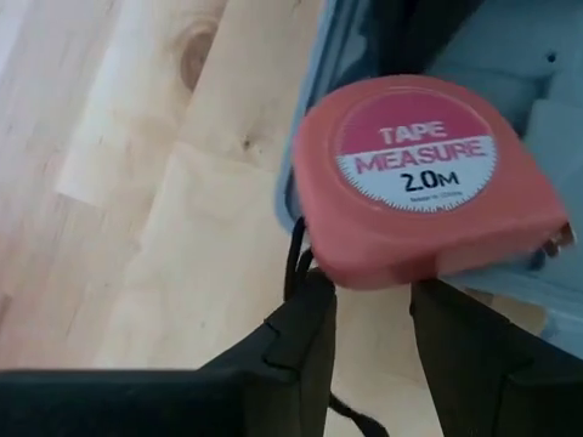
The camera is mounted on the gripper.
If the robot kept only the left half of the image, would the tape measure at [426, 182] still be visible?
no

If the hand sits mid-frame, which side of it, left or right, has less room to spare because of the tape measure at [426, 182]?
right

